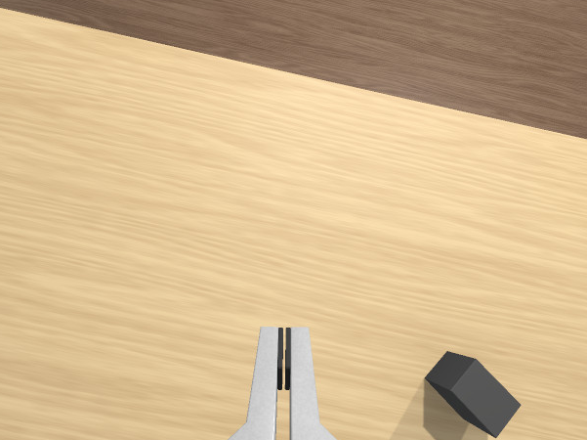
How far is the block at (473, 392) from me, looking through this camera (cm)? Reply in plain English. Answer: Approximately 17.7 cm.
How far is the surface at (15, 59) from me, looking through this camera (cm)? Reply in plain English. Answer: Approximately 23.8 cm.
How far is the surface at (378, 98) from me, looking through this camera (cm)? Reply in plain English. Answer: Approximately 25.3 cm.
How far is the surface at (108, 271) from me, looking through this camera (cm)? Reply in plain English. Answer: Approximately 20.8 cm.
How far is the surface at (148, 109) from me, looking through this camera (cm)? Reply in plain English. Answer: Approximately 23.6 cm.
